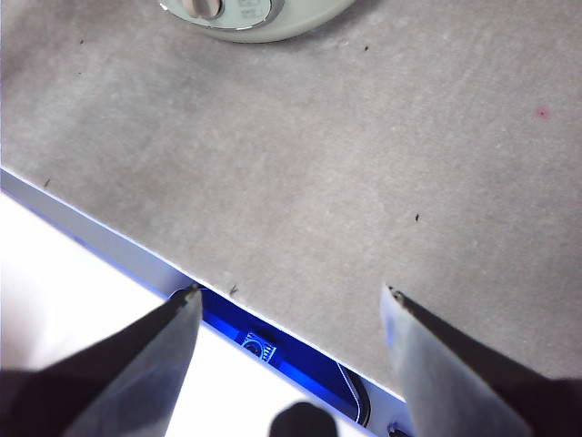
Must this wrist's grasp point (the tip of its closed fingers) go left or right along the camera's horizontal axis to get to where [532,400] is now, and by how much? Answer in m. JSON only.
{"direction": "right", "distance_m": 0.038}

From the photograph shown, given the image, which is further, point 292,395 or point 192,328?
point 292,395

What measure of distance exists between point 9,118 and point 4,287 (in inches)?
6.95

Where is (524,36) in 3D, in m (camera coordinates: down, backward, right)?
(-0.155, -0.354, 0.195)

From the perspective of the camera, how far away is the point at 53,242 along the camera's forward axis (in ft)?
1.265

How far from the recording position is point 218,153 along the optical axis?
0.378 m

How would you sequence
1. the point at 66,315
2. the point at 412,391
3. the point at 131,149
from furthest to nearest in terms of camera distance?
the point at 131,149 → the point at 66,315 → the point at 412,391

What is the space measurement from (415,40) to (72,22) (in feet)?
1.192

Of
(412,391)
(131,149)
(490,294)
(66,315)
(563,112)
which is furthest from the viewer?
(131,149)

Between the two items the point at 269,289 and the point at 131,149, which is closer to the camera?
the point at 269,289

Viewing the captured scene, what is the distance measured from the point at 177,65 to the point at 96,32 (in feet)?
0.354

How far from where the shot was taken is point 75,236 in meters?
0.386

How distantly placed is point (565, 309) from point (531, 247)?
0.160 feet

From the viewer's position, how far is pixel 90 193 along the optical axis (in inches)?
15.28

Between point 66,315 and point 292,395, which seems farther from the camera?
point 66,315

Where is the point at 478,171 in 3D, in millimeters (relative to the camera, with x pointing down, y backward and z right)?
(-37, -332, 146)

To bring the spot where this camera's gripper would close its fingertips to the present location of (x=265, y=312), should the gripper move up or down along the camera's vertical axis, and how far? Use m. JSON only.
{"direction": "down", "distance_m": 0.052}

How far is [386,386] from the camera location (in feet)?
0.995

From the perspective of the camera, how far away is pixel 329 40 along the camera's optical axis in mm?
388

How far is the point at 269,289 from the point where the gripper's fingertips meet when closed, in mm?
207

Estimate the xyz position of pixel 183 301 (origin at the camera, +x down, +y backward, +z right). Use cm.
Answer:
(2.3, -11.3, -3.2)

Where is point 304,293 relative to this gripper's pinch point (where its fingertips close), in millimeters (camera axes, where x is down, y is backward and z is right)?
(36, -197, 5)

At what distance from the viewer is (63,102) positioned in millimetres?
422

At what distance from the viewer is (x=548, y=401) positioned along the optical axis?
0.207 feet

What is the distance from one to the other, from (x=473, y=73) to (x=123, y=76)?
33.4cm

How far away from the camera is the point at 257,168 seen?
0.368 meters

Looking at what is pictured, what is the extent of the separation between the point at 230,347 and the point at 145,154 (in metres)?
0.197
